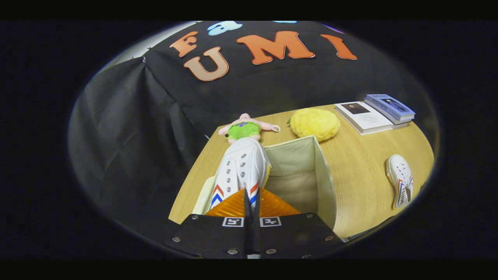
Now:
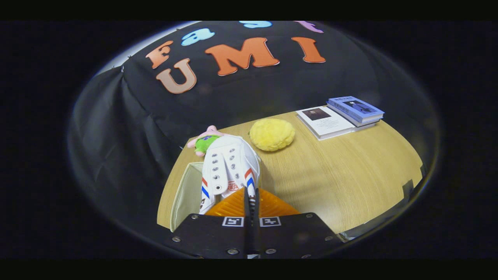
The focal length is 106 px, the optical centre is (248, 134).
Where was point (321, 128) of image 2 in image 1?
[363, 122]
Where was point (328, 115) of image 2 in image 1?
[367, 110]
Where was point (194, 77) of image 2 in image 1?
[226, 64]
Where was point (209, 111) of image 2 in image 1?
[242, 99]
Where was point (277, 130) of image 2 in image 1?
[324, 119]
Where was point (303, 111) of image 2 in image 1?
[342, 104]
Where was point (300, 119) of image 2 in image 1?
[340, 113]
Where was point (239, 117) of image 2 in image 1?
[273, 108]
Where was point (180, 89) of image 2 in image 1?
[211, 76]
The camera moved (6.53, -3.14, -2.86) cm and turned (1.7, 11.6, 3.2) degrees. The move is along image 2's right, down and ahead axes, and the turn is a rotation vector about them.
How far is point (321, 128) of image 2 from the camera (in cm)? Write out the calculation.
Same point in image 1: (363, 122)
Lens distortion: too large to triangulate
Depth: about 33.6 cm
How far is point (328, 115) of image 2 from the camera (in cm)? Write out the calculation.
Same point in image 1: (367, 110)
Lens distortion: too large to triangulate
Depth: about 38.1 cm
